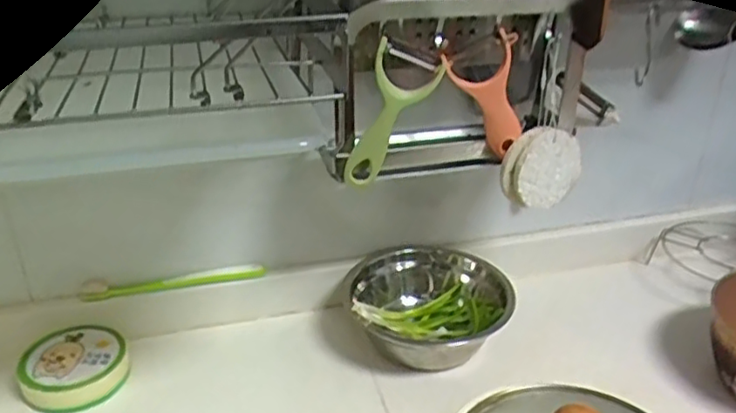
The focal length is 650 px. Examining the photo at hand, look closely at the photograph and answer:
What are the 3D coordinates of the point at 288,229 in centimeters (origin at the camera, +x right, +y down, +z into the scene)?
(-8.9, 2.6, 71.8)

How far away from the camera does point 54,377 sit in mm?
603

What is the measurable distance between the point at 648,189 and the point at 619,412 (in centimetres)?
61.3

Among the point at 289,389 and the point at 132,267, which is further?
the point at 132,267

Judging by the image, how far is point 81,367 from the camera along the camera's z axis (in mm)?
619

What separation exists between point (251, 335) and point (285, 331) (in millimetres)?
36

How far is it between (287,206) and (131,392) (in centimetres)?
24.2

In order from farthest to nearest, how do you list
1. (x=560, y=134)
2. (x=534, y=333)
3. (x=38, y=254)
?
(x=534, y=333) > (x=38, y=254) > (x=560, y=134)

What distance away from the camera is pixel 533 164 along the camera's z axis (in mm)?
588

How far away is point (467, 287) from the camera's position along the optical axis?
28.80 inches

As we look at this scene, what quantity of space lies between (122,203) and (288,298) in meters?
0.21

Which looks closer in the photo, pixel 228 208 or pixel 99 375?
pixel 99 375

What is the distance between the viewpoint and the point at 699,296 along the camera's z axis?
755 millimetres

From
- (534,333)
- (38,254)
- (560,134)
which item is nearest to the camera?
(560,134)

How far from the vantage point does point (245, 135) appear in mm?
480

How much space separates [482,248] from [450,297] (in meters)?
0.09

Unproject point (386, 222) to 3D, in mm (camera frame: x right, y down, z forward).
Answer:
(21, 18, 734)

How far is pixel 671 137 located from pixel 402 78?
1.329 ft

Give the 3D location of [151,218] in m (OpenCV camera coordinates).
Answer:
(-0.223, 0.012, 0.665)

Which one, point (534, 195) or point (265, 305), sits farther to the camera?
point (265, 305)

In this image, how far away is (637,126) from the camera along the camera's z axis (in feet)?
2.58

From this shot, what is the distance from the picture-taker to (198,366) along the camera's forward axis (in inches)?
24.85

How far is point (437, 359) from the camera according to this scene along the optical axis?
2.039 ft
